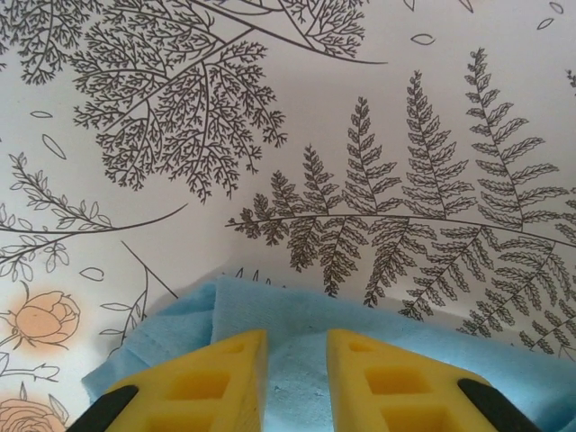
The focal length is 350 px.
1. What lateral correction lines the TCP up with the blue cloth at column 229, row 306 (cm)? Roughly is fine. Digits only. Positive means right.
-2
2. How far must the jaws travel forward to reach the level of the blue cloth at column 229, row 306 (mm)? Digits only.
9
